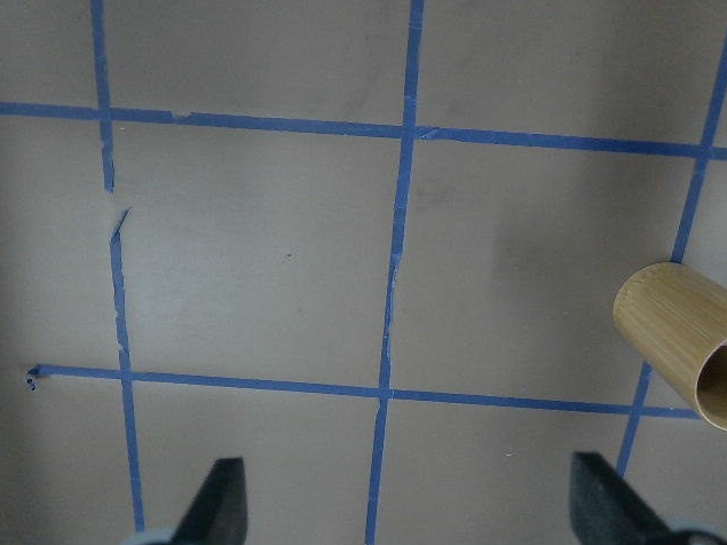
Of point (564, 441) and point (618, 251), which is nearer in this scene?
point (618, 251)

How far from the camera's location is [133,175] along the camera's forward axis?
1.459ft

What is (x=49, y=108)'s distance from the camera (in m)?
0.430

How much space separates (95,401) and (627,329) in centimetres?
49.4

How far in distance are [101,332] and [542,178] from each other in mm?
416

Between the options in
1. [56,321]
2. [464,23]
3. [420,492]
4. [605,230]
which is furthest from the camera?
[420,492]

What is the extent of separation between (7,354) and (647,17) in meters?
0.623

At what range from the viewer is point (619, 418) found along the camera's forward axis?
49.9 cm

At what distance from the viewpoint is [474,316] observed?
472mm

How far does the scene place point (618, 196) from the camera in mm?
432

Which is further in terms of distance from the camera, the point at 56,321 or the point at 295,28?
the point at 56,321

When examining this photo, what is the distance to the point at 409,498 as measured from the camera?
1.769 ft

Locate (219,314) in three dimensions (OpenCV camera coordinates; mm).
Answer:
(-131, 38, 482)

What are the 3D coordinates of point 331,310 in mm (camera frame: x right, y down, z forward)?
(-29, 35, 476)

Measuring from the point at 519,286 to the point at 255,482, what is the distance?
1.075 ft

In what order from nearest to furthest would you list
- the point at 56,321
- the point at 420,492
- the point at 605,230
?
the point at 605,230 → the point at 56,321 → the point at 420,492

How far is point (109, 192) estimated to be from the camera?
1.478 ft

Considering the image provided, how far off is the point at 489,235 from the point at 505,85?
0.120m

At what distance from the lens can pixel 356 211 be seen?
44.6 centimetres

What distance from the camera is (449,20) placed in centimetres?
39.6

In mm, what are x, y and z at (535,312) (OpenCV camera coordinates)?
(152, 35, 468)

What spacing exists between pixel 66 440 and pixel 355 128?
42.1 centimetres

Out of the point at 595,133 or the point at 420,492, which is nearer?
the point at 595,133
